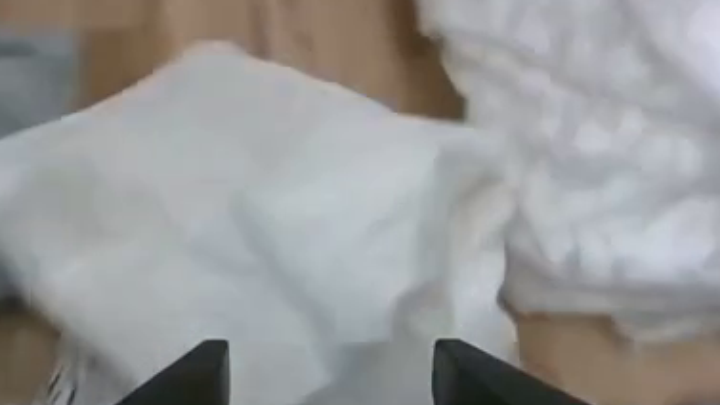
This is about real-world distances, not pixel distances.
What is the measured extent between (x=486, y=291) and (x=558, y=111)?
7.5 cm

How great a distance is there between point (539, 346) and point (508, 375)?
172mm

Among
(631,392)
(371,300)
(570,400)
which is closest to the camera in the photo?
(570,400)

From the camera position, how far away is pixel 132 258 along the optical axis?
0.221m

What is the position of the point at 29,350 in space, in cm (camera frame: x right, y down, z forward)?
(-12.5, 5.6, 21.6)

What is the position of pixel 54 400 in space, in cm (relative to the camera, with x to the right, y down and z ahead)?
(-11.3, 7.3, 21.1)

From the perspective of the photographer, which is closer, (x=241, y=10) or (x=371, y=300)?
(x=371, y=300)

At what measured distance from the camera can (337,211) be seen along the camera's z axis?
21.4 cm

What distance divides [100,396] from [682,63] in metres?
0.226

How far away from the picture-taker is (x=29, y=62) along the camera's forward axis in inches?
9.49

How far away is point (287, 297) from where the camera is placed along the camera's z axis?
0.695 ft

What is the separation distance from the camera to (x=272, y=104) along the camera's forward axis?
256 mm

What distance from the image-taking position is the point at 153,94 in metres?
0.257

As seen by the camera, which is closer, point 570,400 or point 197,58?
point 570,400

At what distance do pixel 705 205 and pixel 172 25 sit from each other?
22.9 centimetres

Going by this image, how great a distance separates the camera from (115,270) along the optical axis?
218 mm

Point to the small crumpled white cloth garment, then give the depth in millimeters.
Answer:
(239, 247), 218 millimeters

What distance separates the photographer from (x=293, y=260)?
0.672 feet
